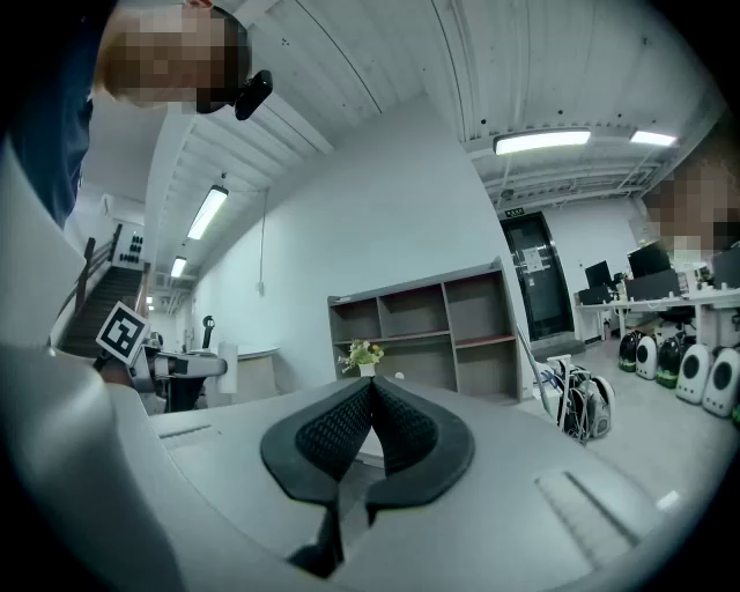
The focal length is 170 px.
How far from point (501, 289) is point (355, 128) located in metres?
1.75

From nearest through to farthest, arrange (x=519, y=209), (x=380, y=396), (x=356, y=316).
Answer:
(x=380, y=396) < (x=356, y=316) < (x=519, y=209)

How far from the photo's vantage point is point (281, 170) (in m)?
1.64

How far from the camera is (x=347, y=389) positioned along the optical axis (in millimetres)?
93

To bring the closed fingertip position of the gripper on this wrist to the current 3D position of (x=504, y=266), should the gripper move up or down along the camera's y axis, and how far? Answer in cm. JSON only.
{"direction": "up", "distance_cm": 16.4}

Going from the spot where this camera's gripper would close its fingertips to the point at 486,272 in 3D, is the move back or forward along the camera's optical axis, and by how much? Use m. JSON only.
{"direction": "forward", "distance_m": 0.529}

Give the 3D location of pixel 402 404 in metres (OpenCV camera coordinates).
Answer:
(0.014, 0.057, 0.078)

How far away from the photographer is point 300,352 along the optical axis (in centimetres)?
121.5

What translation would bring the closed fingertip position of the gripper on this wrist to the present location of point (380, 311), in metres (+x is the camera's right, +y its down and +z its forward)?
(0.039, 0.048, 0.719)

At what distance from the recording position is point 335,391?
0.09 metres

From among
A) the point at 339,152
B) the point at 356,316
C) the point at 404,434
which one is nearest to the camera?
the point at 404,434

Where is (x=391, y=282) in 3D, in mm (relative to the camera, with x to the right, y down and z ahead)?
(94, -43, 949)

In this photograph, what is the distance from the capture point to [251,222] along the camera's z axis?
6.152 feet

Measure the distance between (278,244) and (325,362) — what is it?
115.5 cm

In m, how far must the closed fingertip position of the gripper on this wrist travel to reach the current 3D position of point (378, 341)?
0.72

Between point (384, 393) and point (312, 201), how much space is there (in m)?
1.58

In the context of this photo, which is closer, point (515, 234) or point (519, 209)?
point (519, 209)

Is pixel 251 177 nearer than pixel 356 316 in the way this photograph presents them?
No

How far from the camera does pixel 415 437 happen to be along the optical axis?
6.6 cm

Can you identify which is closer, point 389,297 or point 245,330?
point 389,297

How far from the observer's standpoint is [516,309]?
656 mm

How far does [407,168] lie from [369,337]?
1071 mm

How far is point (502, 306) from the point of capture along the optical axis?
0.68 meters

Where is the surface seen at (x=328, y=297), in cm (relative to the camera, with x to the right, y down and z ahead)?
(-25.7, 4.1, 97.3)

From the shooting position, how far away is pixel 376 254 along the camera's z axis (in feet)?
3.31

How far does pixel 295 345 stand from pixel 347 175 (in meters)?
1.38

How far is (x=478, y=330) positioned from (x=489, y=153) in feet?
6.54
